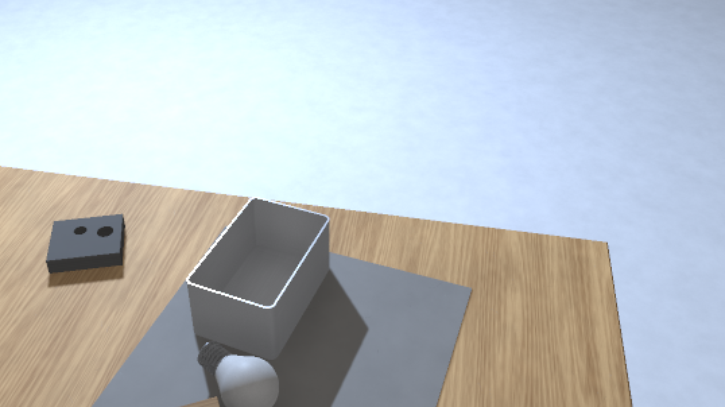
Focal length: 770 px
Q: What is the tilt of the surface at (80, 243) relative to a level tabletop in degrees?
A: about 0 degrees
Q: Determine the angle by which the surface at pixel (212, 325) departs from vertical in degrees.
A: about 0 degrees
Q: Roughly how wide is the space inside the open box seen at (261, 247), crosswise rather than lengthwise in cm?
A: about 8.9 cm
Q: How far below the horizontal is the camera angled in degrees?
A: about 39 degrees
